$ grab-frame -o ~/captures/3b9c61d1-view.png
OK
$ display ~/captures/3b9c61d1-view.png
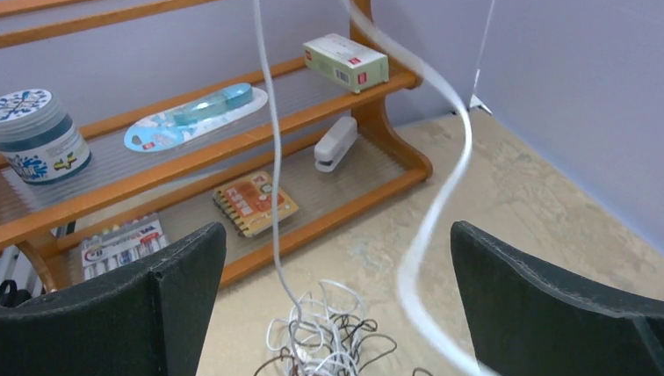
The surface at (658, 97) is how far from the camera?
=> 42.8 cm
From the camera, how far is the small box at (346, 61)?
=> 45.3 cm
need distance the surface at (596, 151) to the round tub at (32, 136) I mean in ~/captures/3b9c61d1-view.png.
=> 66.3 cm
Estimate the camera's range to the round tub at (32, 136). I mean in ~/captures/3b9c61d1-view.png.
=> 34.3 cm
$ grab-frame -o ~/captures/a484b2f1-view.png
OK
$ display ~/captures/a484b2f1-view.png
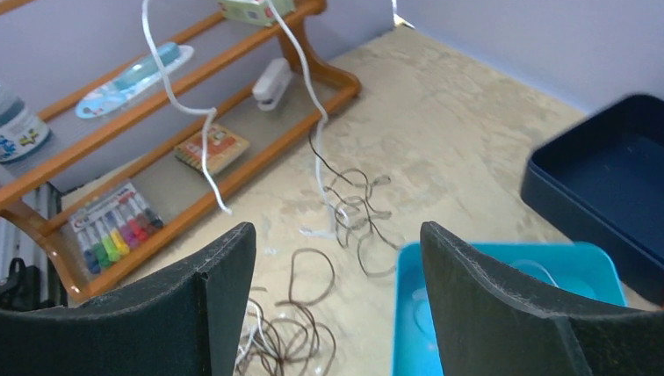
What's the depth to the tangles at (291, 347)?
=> 38.5 cm
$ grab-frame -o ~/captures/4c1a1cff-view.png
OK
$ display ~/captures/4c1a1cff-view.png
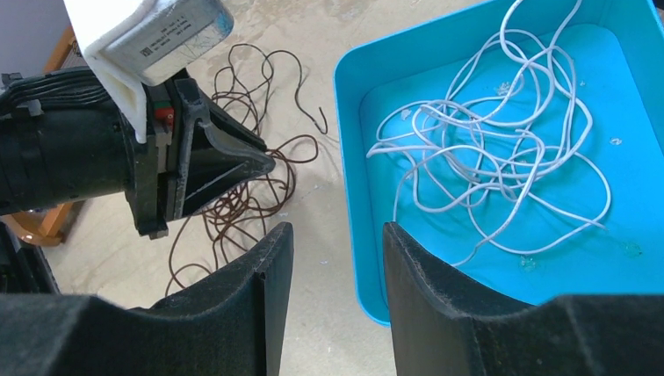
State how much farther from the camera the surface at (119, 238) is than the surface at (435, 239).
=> 13.8 cm
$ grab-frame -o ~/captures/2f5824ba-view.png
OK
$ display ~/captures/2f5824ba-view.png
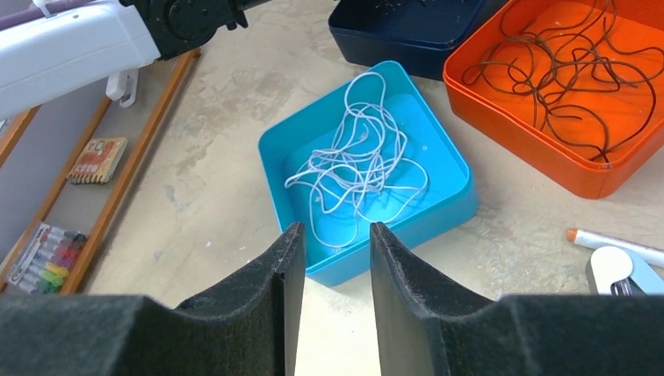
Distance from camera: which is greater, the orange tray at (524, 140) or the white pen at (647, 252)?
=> The orange tray
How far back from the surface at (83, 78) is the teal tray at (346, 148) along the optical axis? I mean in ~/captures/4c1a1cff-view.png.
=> 7.5 cm
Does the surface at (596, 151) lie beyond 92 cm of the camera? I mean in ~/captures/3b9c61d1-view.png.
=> No
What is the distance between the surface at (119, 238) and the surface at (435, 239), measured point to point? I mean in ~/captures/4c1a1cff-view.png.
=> 32.5 cm
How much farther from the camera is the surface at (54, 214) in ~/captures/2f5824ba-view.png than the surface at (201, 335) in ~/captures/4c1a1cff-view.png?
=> 58.5 cm
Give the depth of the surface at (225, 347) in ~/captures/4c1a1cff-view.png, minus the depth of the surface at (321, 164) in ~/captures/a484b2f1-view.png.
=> -49.0 cm
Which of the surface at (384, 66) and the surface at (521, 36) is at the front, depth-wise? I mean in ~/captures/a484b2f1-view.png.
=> The surface at (521, 36)
